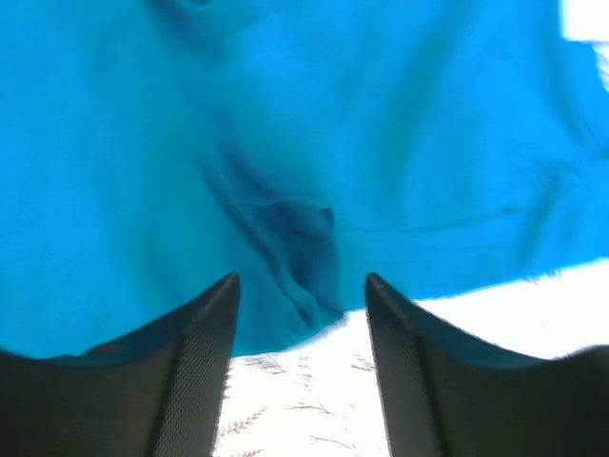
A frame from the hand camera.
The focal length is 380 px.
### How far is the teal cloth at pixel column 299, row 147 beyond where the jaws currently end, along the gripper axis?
0.074 metres.

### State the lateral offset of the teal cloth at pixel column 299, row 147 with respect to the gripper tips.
Left 0.002 metres.

